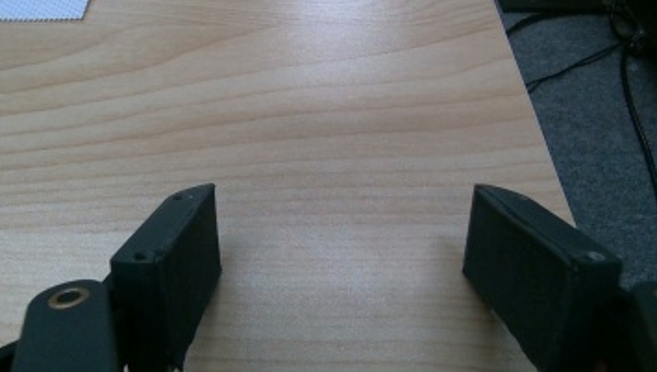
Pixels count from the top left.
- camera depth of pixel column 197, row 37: 0.149 metres
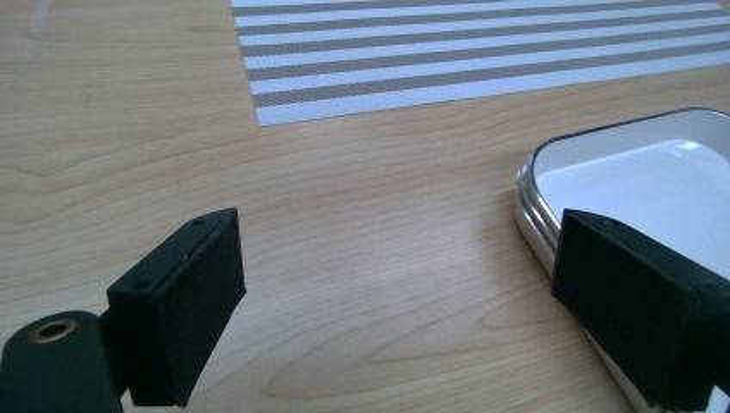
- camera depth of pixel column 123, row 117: 0.193 metres
